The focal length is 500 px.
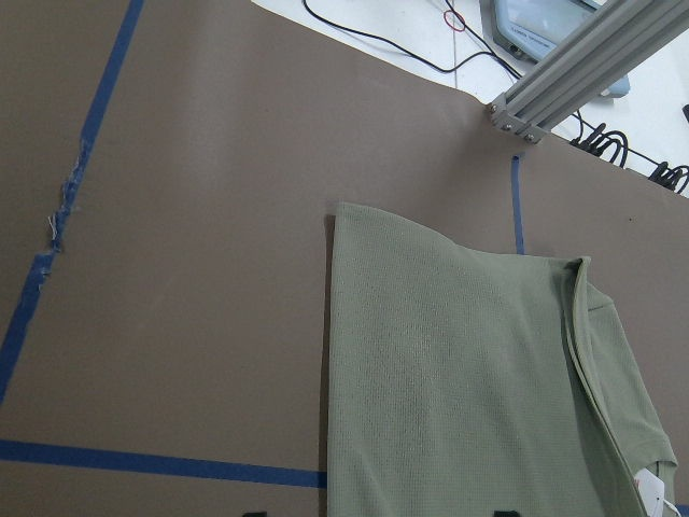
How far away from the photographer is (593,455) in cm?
44.6

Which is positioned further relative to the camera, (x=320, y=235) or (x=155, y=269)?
(x=320, y=235)

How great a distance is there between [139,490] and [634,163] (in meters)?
0.889

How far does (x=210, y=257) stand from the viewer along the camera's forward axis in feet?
1.177

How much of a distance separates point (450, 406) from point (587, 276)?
9.65 inches

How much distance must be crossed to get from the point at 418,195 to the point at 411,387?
0.591ft

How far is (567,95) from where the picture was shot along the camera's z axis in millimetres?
504

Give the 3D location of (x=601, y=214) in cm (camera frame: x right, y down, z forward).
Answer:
(30.3, -5.5, 59.2)

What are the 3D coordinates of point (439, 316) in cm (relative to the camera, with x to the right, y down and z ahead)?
(8.1, 4.7, 42.9)

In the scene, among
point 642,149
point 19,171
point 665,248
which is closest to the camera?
point 19,171

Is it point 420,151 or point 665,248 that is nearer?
point 420,151

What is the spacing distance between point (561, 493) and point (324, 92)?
40.7cm

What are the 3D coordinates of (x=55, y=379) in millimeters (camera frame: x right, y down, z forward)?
(-168, 68, 289)

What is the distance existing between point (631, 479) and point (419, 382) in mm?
234

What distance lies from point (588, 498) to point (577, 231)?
0.908 feet

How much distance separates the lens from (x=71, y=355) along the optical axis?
29.7 centimetres

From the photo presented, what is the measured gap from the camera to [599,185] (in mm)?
612

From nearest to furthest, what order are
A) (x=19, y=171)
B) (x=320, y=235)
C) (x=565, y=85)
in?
(x=19, y=171) < (x=320, y=235) < (x=565, y=85)

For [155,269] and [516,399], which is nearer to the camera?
[155,269]

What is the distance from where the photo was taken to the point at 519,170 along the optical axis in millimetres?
553

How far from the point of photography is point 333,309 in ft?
1.269

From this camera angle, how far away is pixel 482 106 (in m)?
0.563

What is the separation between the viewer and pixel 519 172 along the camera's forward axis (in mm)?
551
